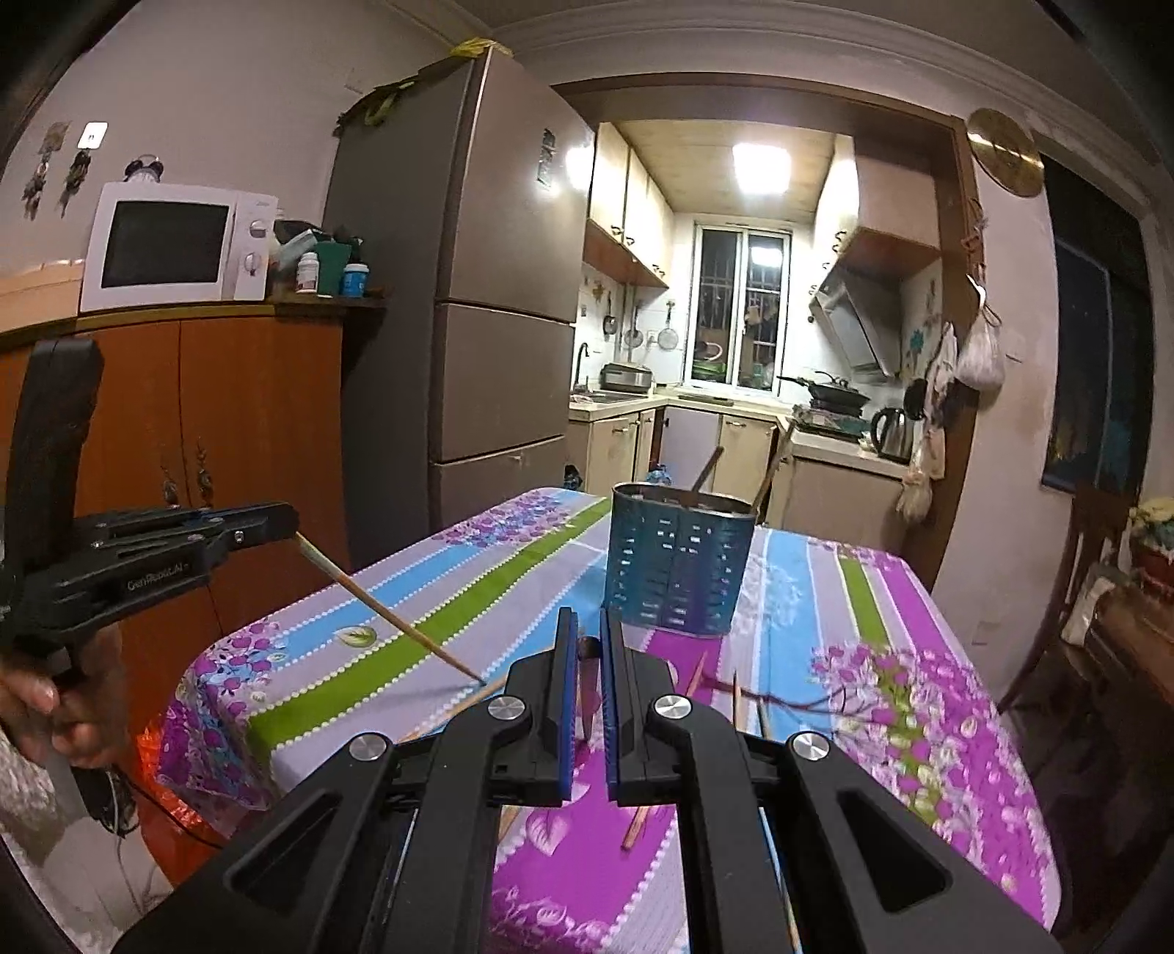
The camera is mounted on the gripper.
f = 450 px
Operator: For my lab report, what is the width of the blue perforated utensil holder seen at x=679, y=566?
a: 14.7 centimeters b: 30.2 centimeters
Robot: a
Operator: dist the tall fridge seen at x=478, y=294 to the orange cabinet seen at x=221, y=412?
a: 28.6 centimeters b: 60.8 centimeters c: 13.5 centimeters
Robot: b
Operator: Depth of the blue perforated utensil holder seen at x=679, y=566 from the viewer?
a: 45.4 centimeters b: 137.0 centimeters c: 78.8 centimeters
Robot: a
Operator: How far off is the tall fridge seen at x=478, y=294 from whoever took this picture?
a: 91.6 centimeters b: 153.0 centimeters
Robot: a
